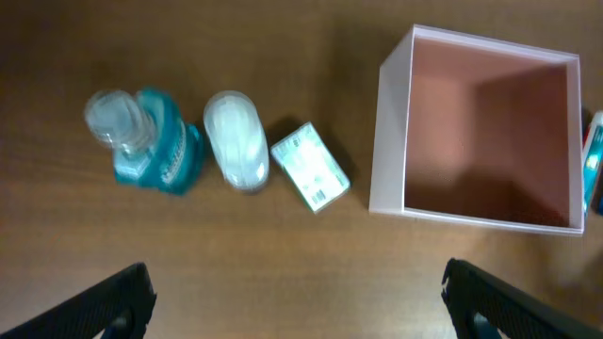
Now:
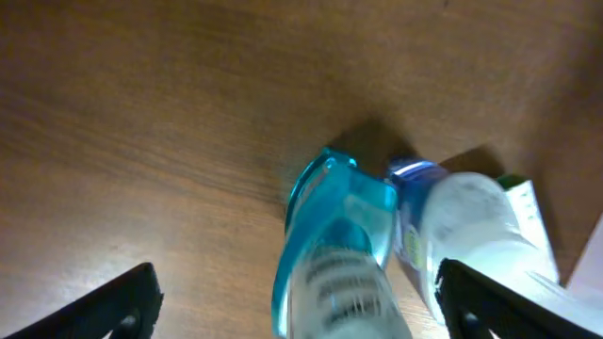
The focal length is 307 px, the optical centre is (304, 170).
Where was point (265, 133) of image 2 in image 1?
hidden
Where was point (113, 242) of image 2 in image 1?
[37, 231]
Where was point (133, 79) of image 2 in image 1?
[54, 111]
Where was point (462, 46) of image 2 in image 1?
[266, 63]
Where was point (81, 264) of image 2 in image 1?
[8, 255]
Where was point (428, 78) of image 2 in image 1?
[250, 83]
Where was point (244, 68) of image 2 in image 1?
[132, 94]
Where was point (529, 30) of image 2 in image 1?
[303, 49]
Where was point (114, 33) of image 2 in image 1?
[41, 85]
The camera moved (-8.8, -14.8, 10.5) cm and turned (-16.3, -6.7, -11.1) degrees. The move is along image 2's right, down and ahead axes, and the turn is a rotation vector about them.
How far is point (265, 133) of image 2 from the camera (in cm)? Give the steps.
In image 1: hidden, so can't triangulate
Estimated depth ~ 24.3 cm
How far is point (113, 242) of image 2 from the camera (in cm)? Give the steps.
In image 1: (37, 231)
Lens distortion: small
Without the rotation = (37, 231) rotated by (16.3, 6.7, 11.1) degrees = (95, 97)
Shift in y = 97 - 242 = -145 px
Pixels from centre = 97 - 170 = -73 px
Depth = (focal length * move down - pixels from centre * move ahead) / shift = (307 * (-14.8) - (-73) * 10.5) / (-145) = (-4543.6 - (-766.5)) / (-145) = -3777.1 / (-145) = 26.0 cm
